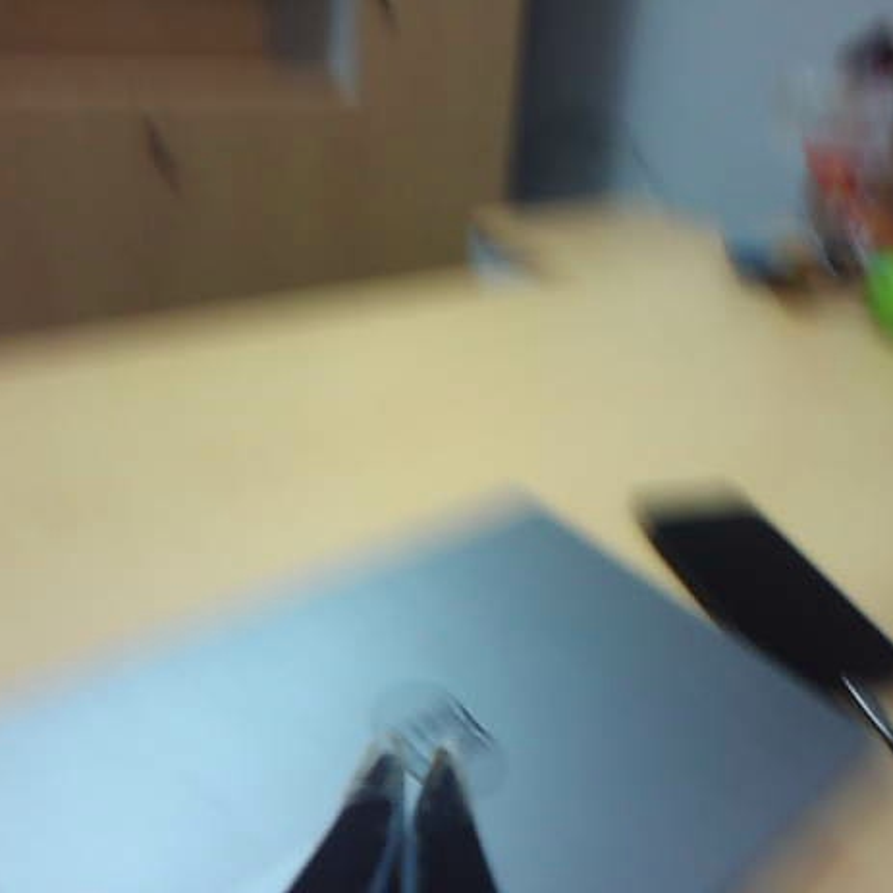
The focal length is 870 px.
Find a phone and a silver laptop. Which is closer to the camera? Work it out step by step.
Phone: pixel (755, 583), depth ≈ 49.6 cm
Silver laptop: pixel (635, 753), depth ≈ 36.2 cm
Depths: 36.2 < 49.6
Answer: silver laptop
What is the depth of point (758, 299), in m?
1.04
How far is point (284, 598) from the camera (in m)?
0.46
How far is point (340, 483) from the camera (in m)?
0.56
